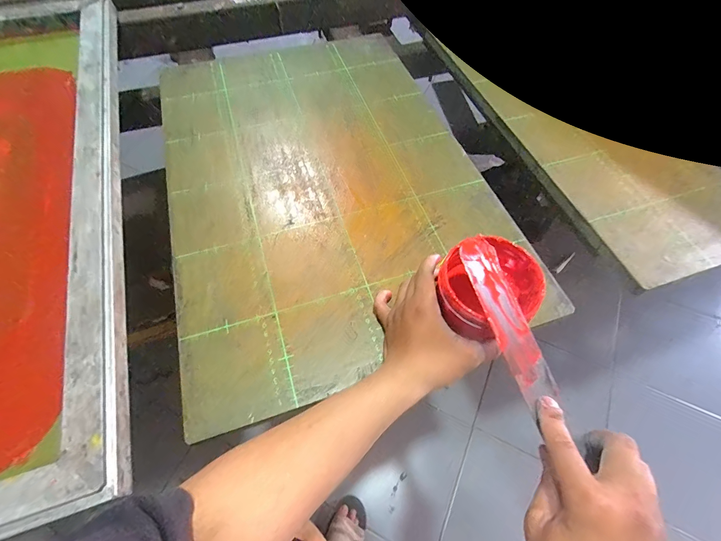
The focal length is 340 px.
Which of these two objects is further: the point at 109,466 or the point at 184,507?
the point at 109,466

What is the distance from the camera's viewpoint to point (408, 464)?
1108mm

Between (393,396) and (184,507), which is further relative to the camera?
(393,396)

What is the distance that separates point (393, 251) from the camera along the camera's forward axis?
403 mm

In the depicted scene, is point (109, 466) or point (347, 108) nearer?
point (109, 466)

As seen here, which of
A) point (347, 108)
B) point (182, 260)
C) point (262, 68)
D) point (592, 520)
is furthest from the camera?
point (262, 68)

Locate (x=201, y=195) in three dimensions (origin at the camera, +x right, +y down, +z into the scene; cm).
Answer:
(-20.6, -9.7, 44.8)

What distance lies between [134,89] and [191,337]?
50.1 cm

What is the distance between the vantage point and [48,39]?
52.7 centimetres

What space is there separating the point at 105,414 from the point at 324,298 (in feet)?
0.695

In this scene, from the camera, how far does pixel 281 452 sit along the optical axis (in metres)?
0.248

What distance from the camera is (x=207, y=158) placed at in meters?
0.469

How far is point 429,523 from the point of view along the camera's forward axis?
103.4 centimetres

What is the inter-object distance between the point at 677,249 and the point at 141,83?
838 mm

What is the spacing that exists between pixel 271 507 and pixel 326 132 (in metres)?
0.455

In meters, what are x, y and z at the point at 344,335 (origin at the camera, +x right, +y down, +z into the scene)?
(-0.016, 0.066, 0.353)

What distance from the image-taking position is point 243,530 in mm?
216

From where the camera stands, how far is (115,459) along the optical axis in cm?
27.3

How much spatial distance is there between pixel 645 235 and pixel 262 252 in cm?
46.1

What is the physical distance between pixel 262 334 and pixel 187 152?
0.298 meters

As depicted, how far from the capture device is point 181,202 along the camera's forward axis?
44.4 cm

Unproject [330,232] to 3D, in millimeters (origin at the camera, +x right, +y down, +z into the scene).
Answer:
(-36, -45, 414)

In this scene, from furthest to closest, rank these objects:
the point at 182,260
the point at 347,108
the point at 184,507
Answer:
the point at 347,108 → the point at 182,260 → the point at 184,507
